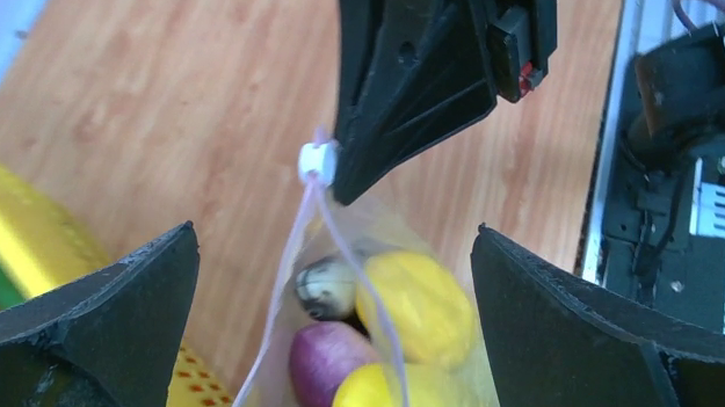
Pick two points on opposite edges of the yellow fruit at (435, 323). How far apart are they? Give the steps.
Actual span ≈ 7.0 cm
Edges: (402, 251), (455, 366)
Span in the image = sqrt((455 - 402)^2 + (366 - 251)^2) = 127 px
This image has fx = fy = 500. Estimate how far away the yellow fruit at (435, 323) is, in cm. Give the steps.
Depth = focal length * actual span / span in the image = 500 * 7.0 / 127 = 27.6 cm
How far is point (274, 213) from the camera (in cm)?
52.0
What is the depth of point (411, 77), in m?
0.173
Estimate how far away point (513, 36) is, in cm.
17.2
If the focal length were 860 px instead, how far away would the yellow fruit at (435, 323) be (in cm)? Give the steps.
Depth = focal length * actual span / span in the image = 860 * 7.0 / 127 = 47.4 cm
